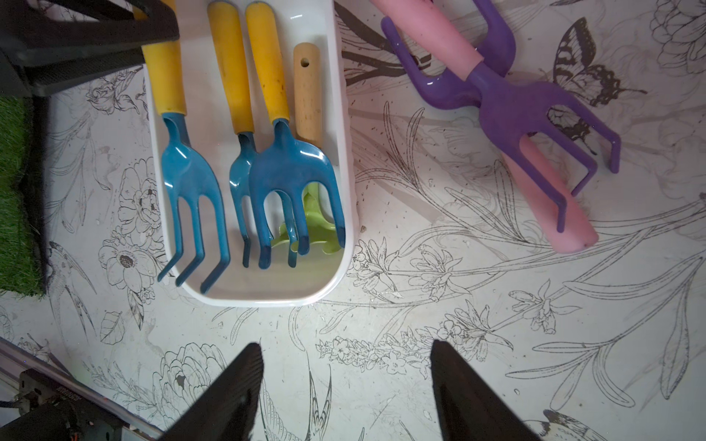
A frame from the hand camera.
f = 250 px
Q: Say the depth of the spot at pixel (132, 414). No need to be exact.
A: 0.32 metres
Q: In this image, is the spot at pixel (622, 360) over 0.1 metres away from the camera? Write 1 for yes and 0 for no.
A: 1
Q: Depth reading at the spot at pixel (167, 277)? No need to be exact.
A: 0.29 metres
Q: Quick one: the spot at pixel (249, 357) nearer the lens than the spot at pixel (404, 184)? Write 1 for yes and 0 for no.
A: 1
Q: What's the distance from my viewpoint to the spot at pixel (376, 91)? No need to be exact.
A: 0.22 metres
